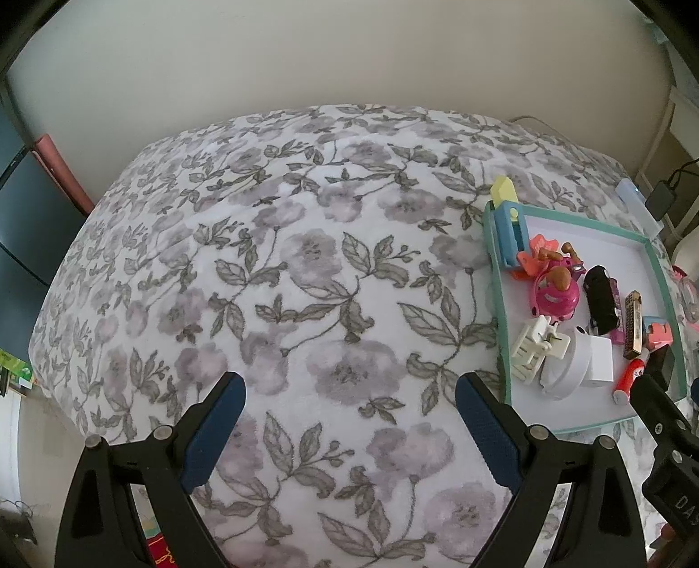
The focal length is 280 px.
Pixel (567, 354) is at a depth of 6.3 inches.
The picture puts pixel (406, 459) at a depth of 7.1 inches.
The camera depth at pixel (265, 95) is 19.8 inches.
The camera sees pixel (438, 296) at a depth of 9.7 inches.
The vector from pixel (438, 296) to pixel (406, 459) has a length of 5.8 inches.
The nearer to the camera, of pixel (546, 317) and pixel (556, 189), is pixel (546, 317).
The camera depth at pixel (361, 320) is 9.6 inches.
